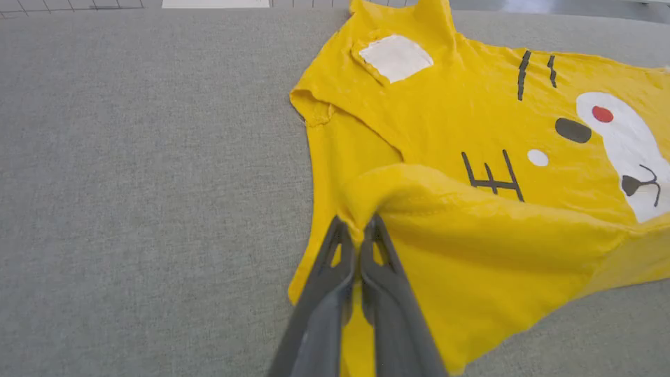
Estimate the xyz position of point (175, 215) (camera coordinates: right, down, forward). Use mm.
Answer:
(-99, 17, 214)

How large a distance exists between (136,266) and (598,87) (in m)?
0.443

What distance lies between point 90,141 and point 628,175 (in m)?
0.422

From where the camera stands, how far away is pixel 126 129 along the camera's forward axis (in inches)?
9.69

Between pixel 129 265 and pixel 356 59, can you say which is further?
pixel 356 59

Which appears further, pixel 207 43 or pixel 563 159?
pixel 207 43

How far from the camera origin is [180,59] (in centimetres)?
29.6

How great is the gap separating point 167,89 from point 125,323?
0.582 ft

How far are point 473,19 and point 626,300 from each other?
336mm

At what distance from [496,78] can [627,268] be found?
0.646 ft

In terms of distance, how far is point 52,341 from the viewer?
0.172 metres

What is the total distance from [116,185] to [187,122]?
66mm

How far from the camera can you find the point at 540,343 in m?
0.200

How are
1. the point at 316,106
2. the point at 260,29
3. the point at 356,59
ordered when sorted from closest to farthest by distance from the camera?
1. the point at 316,106
2. the point at 356,59
3. the point at 260,29

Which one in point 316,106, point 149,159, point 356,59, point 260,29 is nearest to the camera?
point 149,159

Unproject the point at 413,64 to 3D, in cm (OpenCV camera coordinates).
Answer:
(7.2, -11.4, 31.1)

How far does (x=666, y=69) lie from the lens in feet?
1.238

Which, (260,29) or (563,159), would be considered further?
(260,29)

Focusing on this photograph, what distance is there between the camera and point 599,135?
0.976 ft

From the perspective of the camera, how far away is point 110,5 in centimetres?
76.1

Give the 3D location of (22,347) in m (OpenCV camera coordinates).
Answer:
(-0.162, 0.082, 0.170)

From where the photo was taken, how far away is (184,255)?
0.201 metres

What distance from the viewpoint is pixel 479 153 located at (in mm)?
265
